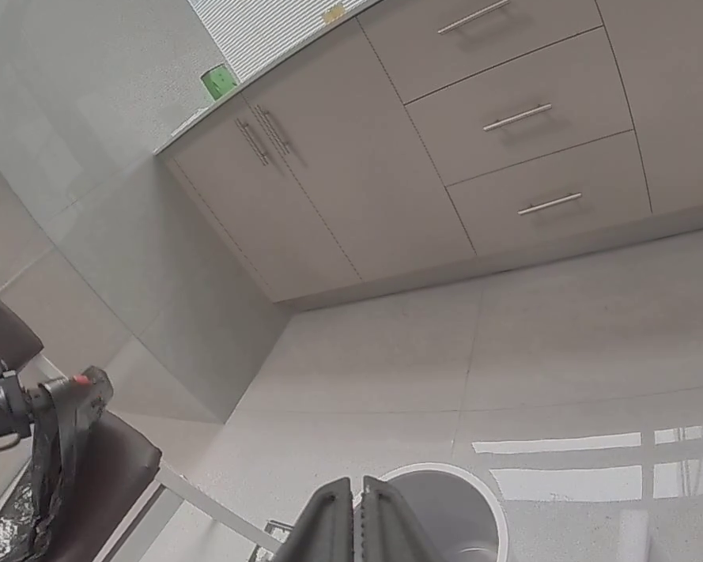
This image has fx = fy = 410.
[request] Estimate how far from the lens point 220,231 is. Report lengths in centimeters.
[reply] about 136.6 centimeters
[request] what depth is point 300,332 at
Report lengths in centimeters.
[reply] about 147.7 centimeters
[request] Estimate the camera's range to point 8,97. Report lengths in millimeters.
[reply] about 829 millimeters
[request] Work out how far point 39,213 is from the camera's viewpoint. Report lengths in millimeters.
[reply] about 890 millimeters
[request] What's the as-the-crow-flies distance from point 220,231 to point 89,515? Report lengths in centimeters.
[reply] about 105.1 centimeters
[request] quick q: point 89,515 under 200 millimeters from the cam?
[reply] no
